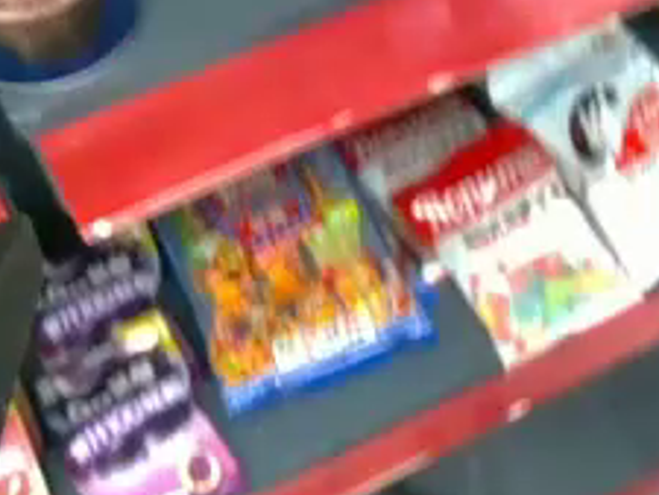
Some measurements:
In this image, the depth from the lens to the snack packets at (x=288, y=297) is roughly 70 cm.
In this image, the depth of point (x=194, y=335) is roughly 71 cm.
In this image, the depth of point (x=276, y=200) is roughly 74 cm.
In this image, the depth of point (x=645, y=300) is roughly 73 cm.
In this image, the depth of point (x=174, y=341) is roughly 71 cm.
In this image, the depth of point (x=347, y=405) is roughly 69 cm.
